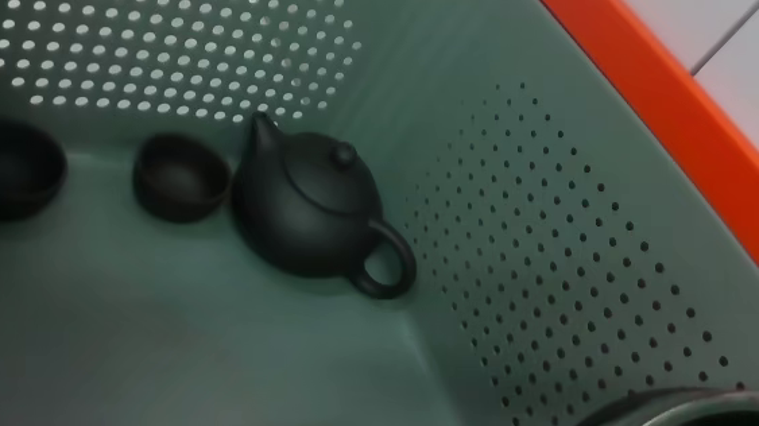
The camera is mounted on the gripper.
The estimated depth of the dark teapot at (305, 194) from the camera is 39.5 cm.
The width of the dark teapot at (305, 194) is 9.0 cm.
